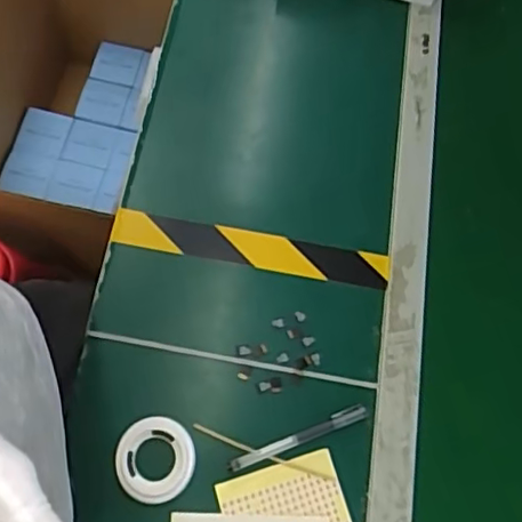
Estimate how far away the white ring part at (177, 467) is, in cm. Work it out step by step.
Opposite edges: (154, 416), (154, 505)
True span across the line of sight ≈ 8.4 cm
Apparent span = 505 − 416 = 89 px
Focal length ≈ 630 px
Depth = focal length × true span ÷ apparent span = 630 × 8.4 ÷ 89 = 59.5 cm
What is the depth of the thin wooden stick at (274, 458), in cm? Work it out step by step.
Opposite edges: (194, 428), (330, 479)
True span across the line of sight ≈ 14.0 cm
Apparent span = √((330 − 194)² + (479 − 428)²) = 145 px
Depth = focal length × true span ÷ apparent span = 630 × 14.0 ÷ 145 = 60.8 cm
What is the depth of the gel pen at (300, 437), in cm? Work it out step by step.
Opposite edges: (229, 470), (367, 409)
True span across the line of sight ≈ 14.6 cm
Apparent span = √((367 − 229)² + (470 − 409)²) = 151 px
Depth = focal length × true span ÷ apparent span = 630 × 14.6 ÷ 151 = 60.9 cm
